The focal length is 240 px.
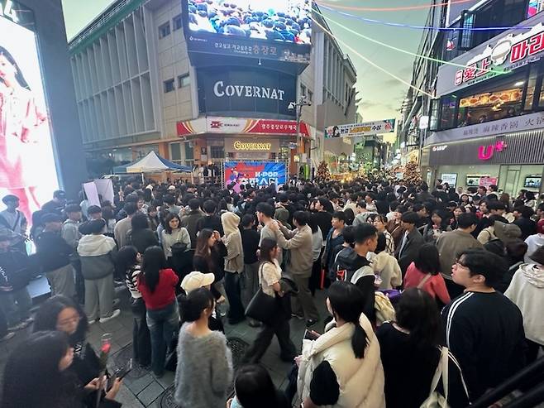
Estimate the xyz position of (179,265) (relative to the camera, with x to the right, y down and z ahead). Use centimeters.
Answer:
(-157, 104, 404)

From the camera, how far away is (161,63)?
20109mm

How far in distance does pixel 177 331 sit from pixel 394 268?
9.51 feet

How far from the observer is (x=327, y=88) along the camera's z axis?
93.7ft

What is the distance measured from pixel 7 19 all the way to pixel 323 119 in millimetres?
24827

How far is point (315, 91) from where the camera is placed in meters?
25.0

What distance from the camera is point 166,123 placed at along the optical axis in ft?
67.8

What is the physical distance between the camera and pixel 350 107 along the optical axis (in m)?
44.4

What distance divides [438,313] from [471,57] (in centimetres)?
1833

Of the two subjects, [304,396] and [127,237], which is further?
[127,237]

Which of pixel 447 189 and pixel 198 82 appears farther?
pixel 198 82

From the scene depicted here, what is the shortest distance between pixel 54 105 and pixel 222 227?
7744mm

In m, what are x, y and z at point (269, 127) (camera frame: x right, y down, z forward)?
(-0.21, -5.63, 17.50)

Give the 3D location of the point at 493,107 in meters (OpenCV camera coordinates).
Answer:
(12.07, -5.28, 12.90)

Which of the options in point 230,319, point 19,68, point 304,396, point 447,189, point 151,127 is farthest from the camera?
point 151,127

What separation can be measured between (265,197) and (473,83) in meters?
15.4

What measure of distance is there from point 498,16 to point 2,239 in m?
22.5

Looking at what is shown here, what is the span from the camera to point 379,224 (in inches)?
148

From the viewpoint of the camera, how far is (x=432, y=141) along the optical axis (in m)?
17.8

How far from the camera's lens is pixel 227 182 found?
13.2 meters

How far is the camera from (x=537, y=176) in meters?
10.5

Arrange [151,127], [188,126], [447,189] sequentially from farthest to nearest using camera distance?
1. [151,127]
2. [188,126]
3. [447,189]

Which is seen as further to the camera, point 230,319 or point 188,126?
point 188,126
